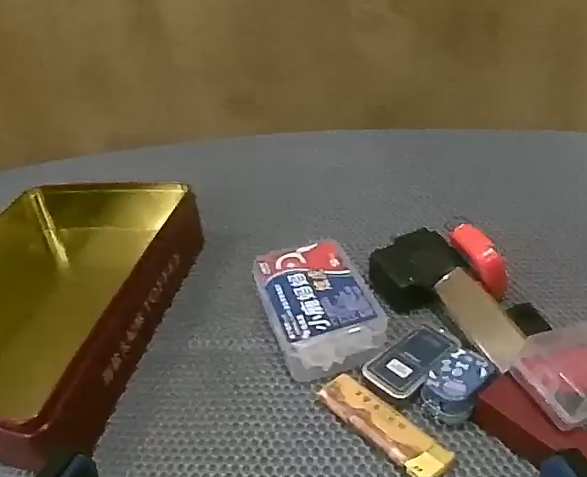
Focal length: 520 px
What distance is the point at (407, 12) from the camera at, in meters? I'd say 0.472 m.
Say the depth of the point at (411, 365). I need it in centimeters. I'd estimate 28.5 cm.
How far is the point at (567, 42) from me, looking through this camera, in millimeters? That's 466 mm.
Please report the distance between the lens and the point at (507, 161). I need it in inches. Approximately 18.6 in.
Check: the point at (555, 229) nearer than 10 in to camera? No
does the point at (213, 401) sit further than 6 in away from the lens Yes
